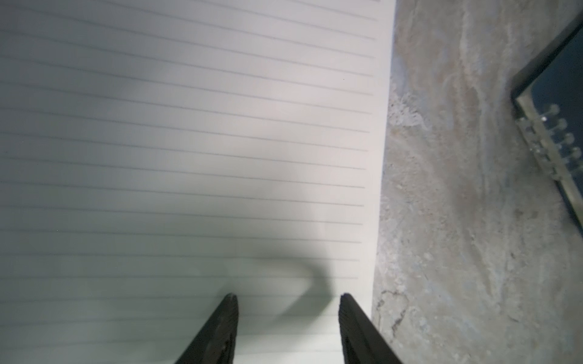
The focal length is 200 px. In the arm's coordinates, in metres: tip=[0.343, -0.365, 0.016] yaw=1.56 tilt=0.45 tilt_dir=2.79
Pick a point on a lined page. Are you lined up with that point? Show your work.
Lined page: pixel (193, 122)
Going straight down, the gripper lands at: (286, 292)
Offset right in the picture ≈ -0.042 m
Offset up in the picture ≈ 0.077 m
Picture right, in the arm's axes = (cos(yaw), sin(yaw)) = (cos(1.56), sin(1.56)) = (0.011, 1.000)
Picture up, in the arm's axes = (-sin(yaw), cos(yaw)) = (-1.000, 0.011)
Move = offset right × picture right + offset up × picture up = -0.042 × (0.011, 1.000) + 0.077 × (-1.000, 0.011) = (-0.077, -0.041) m
Goal = tip + move = (0.343, -0.365) + (-0.077, -0.041) = (0.266, -0.406) m
Distance to move = √((-0.077)² + (-0.041)²) = 0.087 m
Lined up (within 0.02 m)? 0.087 ≥ 0.02, so no
